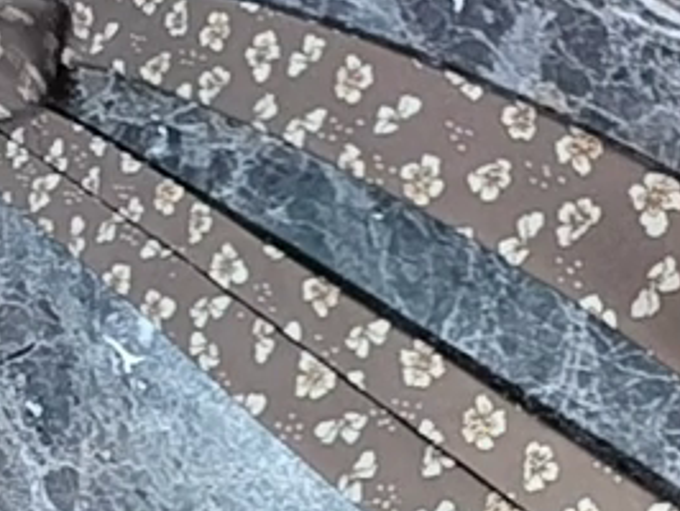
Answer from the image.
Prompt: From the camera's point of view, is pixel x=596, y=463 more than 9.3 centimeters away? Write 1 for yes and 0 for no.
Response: 1

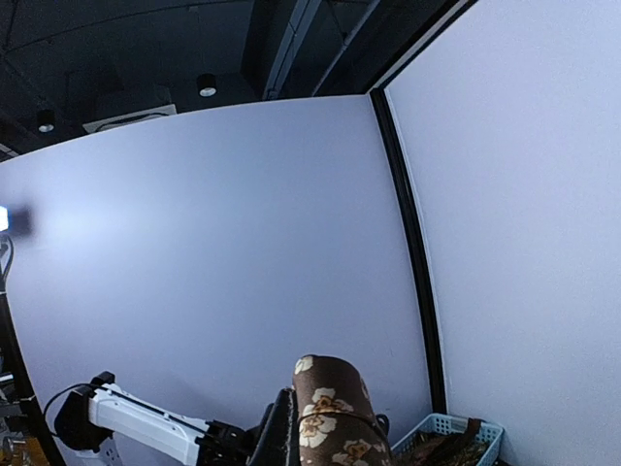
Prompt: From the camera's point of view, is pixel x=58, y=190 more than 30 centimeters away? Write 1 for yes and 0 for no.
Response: 1

